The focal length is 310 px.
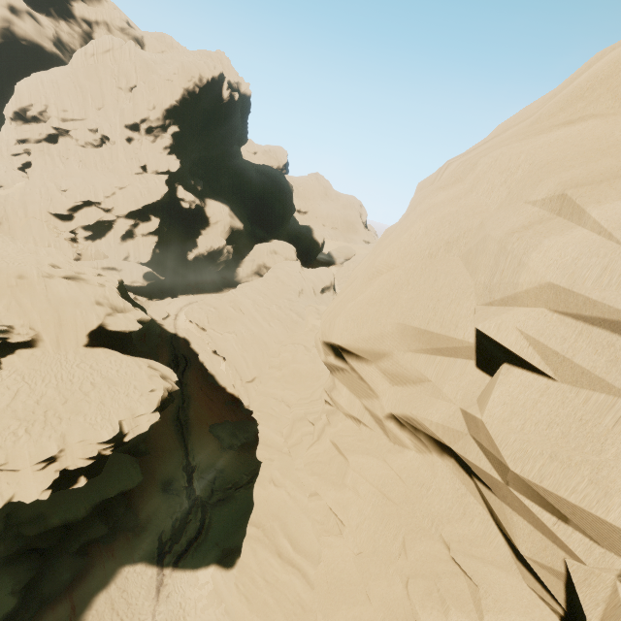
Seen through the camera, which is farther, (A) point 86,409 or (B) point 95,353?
(B) point 95,353

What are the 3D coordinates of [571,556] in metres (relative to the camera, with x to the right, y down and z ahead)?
(2.72, 2.56, 3.23)

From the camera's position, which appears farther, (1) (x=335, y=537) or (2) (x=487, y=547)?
(1) (x=335, y=537)

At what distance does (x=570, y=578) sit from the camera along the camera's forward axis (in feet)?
10.9

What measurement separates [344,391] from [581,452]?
622cm

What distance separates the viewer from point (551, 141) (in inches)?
173

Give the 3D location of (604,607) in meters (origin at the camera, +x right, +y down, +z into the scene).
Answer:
(2.59, 2.62, 2.73)

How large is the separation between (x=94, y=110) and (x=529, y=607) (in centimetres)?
8610

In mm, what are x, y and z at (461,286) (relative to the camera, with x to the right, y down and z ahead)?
(2240, -353, 4609)

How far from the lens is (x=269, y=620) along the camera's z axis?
10.9 metres

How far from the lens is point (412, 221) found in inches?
235

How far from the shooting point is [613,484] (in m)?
2.67

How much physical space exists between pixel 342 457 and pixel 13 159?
90.8m

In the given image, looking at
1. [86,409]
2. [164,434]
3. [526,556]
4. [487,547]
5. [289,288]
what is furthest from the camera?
[289,288]

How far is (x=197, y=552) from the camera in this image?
92.8 feet

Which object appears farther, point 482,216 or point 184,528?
point 184,528

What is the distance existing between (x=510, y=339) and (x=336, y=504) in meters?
6.76

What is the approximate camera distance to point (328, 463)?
9070mm

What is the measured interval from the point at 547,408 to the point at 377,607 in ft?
20.3

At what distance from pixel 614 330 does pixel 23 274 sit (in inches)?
1272

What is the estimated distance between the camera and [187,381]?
148 feet

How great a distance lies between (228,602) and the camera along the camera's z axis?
24594 millimetres

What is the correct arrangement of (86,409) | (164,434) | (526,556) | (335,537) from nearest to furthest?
(526,556), (335,537), (86,409), (164,434)
